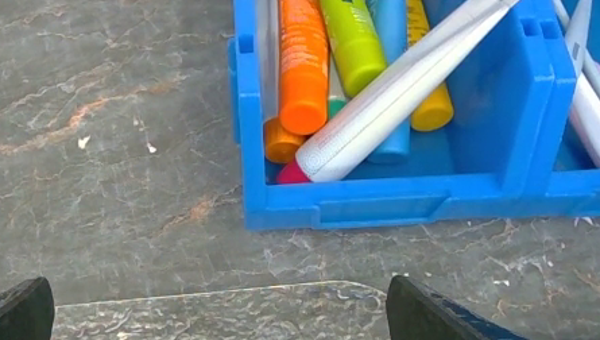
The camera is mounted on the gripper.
The depth at point column 352, row 176 is 38.6 cm.
The camera's distance to point column 163, row 145 comes out to 39.1 cm.
Behind point column 371, row 320, at a greater camera distance, sits point column 64, row 8, by 9.0 cm.
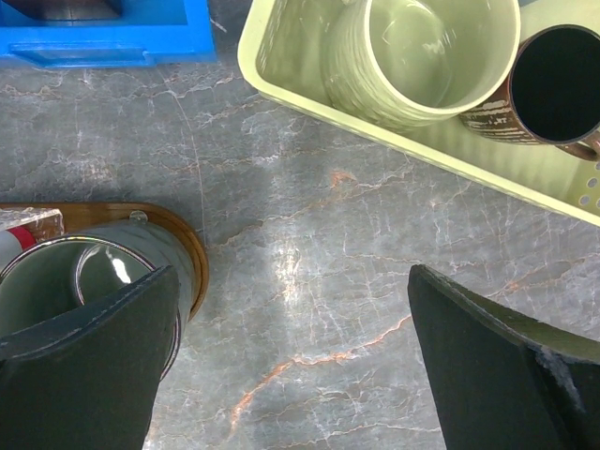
The depth at point column 352, row 137 is 31.0 cm.
The camera's distance to point column 382, row 124 comes out to 26.1 cm.
Behind point column 41, row 377, at a greater camera distance, sits point column 562, row 63, by 18.4 cm.
